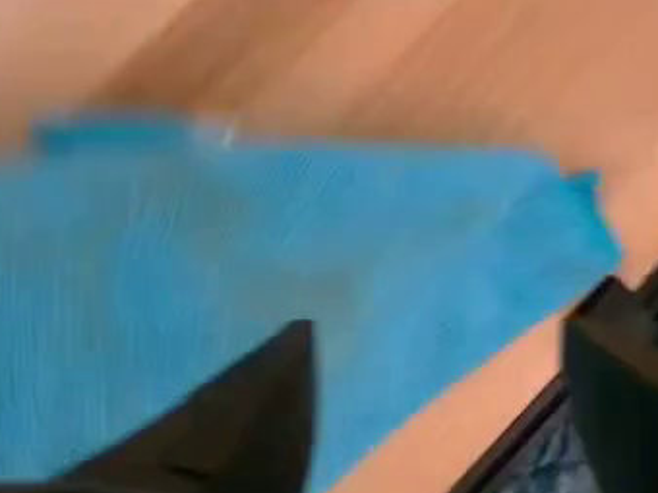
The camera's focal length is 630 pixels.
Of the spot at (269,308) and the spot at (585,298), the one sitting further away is the spot at (585,298).
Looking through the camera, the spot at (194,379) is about 19.6 cm away.
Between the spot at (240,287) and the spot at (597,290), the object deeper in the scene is the spot at (597,290).
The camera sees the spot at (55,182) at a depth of 16.4 cm.
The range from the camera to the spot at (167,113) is 19.2 cm.
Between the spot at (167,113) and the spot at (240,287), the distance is 5.7 cm.
